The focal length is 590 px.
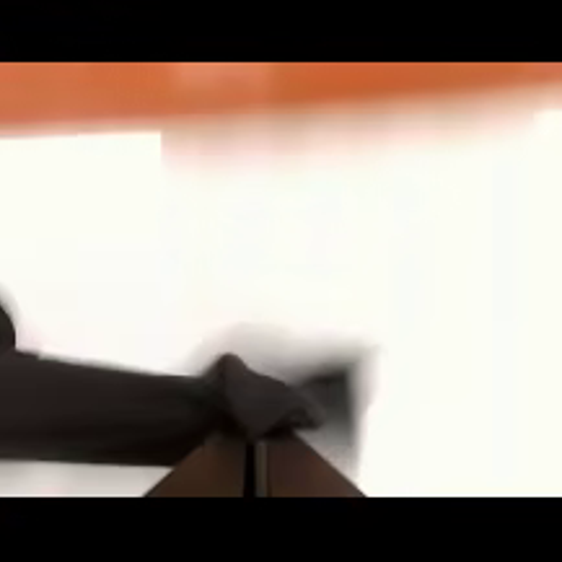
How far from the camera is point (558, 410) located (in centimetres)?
50.5

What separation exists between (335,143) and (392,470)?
0.320 meters

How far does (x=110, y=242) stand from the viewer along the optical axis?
0.639 meters

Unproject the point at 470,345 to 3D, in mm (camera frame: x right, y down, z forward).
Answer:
(167, 58, 535)

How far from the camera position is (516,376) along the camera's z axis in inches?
20.46

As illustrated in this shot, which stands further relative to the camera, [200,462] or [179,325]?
[179,325]

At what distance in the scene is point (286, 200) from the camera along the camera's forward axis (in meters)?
0.608

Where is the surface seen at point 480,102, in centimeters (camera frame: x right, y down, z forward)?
(18.8, -16.8, 58.6)

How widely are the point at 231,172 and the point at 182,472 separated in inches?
20.32

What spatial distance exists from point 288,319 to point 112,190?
253mm

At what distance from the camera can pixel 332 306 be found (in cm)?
56.8

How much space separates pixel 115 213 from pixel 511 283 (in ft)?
1.339

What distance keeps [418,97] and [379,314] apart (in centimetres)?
21.3

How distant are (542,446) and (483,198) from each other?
8.87 inches

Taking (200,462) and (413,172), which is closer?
(200,462)

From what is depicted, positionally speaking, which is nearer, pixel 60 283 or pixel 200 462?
pixel 200 462

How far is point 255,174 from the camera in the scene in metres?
0.622

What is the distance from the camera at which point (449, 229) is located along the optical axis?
1.854 feet

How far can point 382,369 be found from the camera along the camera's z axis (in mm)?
540

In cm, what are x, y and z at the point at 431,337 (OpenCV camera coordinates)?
(13.5, 5.2, 54.3)

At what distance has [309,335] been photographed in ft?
1.848
